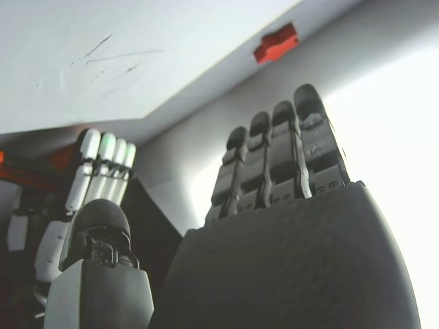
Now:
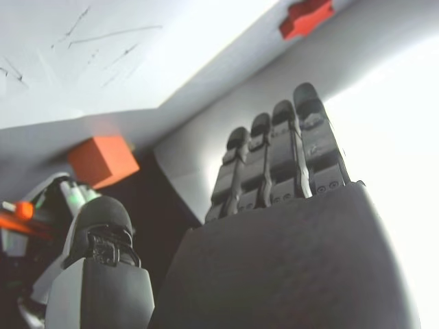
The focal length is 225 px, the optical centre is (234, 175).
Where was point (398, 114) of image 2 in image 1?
[351, 127]
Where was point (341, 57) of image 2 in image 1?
[304, 79]
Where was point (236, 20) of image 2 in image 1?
[221, 47]
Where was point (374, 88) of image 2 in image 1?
[331, 105]
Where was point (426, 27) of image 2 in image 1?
[369, 58]
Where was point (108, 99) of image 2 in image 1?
[103, 108]
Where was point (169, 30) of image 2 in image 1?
[167, 53]
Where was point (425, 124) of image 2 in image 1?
[372, 135]
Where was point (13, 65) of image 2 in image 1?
[35, 77]
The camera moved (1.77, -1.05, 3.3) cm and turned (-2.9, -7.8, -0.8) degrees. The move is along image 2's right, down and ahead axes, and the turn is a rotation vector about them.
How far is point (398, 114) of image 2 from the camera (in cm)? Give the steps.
Match in image 1: (351, 127)
Lens distortion: small
With the camera's turn undone = (351, 127) rotated by (2.9, 7.8, 0.8) degrees = (396, 112)
Disparity in x = 396 - 398 = -2 px, too small to triangulate
Depth by eye: about 29.9 cm
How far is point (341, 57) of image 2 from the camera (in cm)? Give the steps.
Match in image 1: (304, 79)
Lens distortion: small
With the camera's turn undone = (304, 79) rotated by (2.9, 7.8, 0.8) degrees = (343, 61)
Disparity in y = 61 - 57 = 4 px, too small to triangulate
Depth by eye: about 30.8 cm
